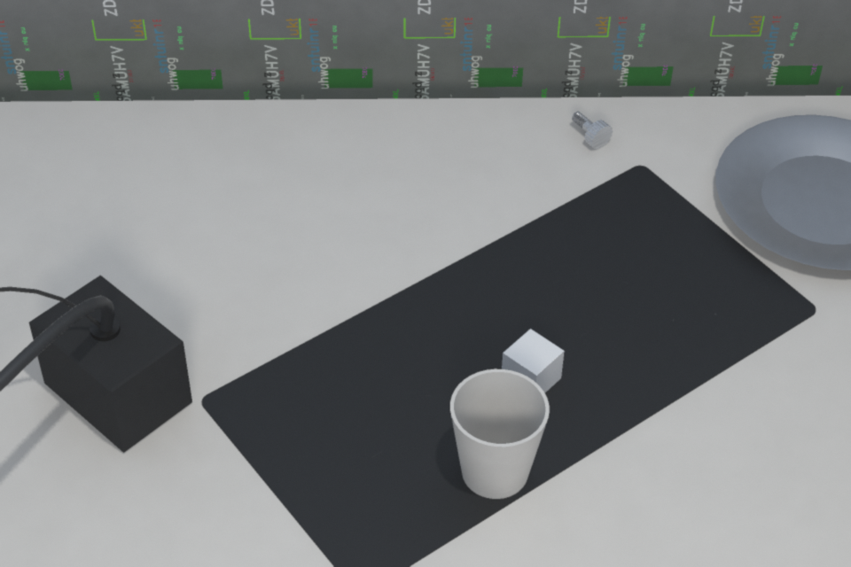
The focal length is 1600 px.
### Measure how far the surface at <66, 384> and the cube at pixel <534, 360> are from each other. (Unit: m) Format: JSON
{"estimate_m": 0.41}

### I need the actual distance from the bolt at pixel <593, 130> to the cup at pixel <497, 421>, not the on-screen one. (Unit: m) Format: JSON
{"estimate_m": 0.40}

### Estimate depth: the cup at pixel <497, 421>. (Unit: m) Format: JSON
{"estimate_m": 1.39}

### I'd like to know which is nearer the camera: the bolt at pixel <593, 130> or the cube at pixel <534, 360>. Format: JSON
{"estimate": "cube"}

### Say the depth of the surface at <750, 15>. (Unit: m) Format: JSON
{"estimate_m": 1.77}

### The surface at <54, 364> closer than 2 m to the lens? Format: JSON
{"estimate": true}

